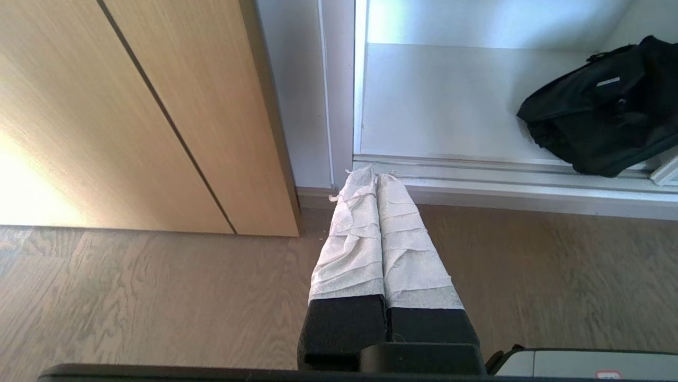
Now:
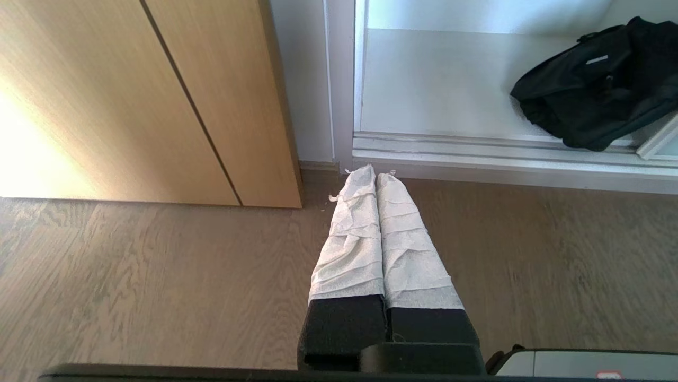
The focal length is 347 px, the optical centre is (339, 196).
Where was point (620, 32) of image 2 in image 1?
[633, 52]
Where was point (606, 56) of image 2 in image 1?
[618, 78]
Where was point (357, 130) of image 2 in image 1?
[357, 153]
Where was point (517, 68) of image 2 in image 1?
[523, 85]
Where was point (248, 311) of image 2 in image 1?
[241, 350]
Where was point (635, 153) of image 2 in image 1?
[649, 178]
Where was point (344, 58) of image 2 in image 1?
[342, 86]
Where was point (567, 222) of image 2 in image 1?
[578, 251]
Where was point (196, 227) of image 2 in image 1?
[188, 257]
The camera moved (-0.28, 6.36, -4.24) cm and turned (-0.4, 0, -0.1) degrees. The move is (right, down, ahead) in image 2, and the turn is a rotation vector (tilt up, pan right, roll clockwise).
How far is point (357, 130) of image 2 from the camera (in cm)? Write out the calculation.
Same point in image 1: (357, 153)
Lens distortion: small
With the camera's turn undone = (357, 153) rotated by (0.4, 0, 0.1) degrees = (357, 151)
Disparity in y = 151 - 130 = 21 px
Pixels from centre = 151 - 196 = -45 px
Depth = (focal length * move down - pixels from centre * move ahead) / disparity = (347 * 6.36 - (-45) * (-4.24)) / 21 = (2206.92 - 190.8) / 21 = 2016.12 / 21 = 96.0 cm
